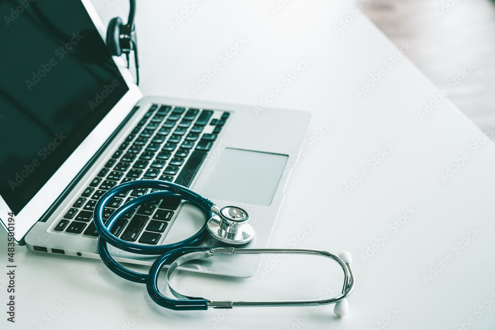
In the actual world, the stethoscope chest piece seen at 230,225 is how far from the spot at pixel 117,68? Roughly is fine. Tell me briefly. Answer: They're about 312mm apart.
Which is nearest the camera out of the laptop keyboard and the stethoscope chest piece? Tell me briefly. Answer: The stethoscope chest piece is closer.
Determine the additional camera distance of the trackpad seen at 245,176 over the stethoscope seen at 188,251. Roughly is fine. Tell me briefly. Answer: 127mm, approximately.
